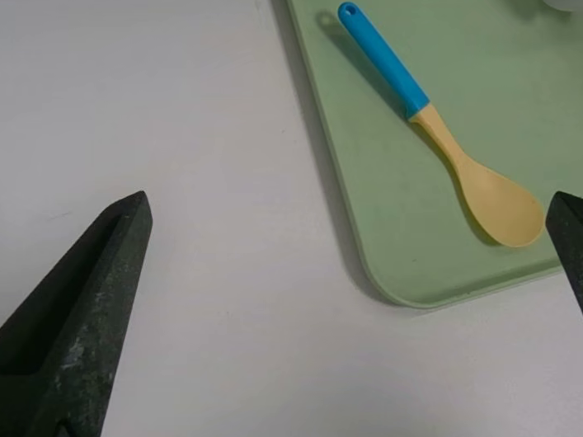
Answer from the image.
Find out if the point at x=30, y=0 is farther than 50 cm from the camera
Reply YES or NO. NO
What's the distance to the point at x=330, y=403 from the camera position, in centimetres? Depth: 28.2 cm.
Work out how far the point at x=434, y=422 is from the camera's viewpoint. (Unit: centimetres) 29.2 cm from the camera.
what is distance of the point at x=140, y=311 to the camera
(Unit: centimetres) Close to 27.2 cm.
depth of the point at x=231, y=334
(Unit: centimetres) 27.9 cm.
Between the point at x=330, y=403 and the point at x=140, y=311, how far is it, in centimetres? The distance is about 11.1 cm.
